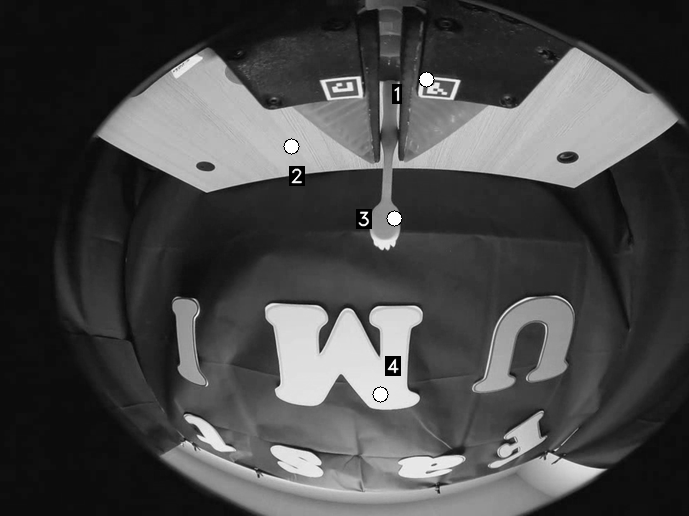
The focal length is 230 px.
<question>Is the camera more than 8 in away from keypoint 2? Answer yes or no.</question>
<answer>yes</answer>
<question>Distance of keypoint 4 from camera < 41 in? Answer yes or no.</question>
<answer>yes</answer>
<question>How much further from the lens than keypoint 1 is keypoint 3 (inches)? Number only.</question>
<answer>3.2</answer>
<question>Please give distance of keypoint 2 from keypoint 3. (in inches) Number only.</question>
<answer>14.7</answer>
